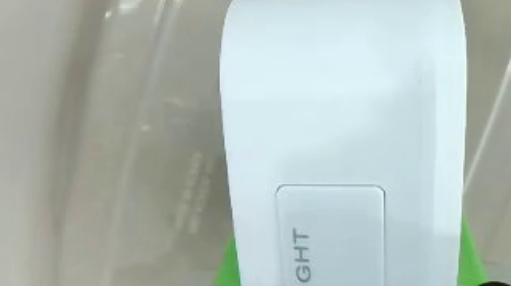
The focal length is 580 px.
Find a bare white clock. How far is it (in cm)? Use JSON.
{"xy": [343, 108], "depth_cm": 9.6}
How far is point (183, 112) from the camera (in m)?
0.187
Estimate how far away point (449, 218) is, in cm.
10.2
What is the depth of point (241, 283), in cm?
10.6
